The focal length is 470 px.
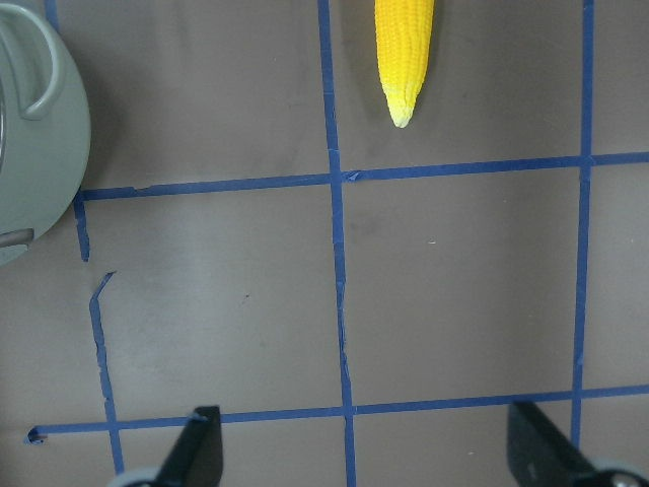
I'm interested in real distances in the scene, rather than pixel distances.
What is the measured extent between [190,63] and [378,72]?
0.560 feet

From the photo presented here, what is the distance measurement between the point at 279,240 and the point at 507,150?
0.761 ft

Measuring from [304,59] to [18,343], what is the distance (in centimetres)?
39.6

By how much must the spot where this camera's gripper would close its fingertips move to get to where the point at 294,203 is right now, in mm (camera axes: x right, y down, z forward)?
(-42, -98, 288)

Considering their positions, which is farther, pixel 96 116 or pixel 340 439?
pixel 340 439

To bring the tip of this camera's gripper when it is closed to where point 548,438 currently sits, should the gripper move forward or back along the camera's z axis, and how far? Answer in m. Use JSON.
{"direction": "back", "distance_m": 0.040}

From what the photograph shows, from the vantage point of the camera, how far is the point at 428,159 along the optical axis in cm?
44.3

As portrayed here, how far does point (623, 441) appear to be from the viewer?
49.9cm

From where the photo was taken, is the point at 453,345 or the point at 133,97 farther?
the point at 453,345

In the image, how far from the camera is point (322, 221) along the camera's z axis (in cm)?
45.2

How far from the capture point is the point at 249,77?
0.43m

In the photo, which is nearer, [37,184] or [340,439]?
[37,184]

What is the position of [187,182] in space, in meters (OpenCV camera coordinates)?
(-0.131, -0.059, 0.443)

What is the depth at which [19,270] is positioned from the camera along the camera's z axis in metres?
0.46

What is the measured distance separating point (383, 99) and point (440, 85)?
53mm

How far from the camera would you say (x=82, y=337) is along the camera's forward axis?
1.542 feet

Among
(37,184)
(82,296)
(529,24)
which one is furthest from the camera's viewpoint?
(82,296)

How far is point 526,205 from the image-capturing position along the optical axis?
1.483 ft

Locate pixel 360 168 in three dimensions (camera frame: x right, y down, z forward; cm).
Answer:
(3.3, -7.2, 44.3)

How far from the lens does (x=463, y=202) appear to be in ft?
1.48

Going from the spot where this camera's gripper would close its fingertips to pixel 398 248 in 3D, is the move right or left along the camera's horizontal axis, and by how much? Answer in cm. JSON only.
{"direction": "right", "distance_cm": 5.8}

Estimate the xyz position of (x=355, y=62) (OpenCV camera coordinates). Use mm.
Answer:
(27, -165, 426)

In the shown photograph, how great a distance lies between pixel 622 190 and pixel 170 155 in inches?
16.93

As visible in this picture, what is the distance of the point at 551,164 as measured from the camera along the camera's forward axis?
44.5cm

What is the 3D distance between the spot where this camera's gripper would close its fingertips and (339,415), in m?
0.35

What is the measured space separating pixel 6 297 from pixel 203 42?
31.3 cm

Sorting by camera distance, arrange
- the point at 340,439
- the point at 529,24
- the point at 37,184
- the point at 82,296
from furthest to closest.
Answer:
1. the point at 340,439
2. the point at 82,296
3. the point at 529,24
4. the point at 37,184
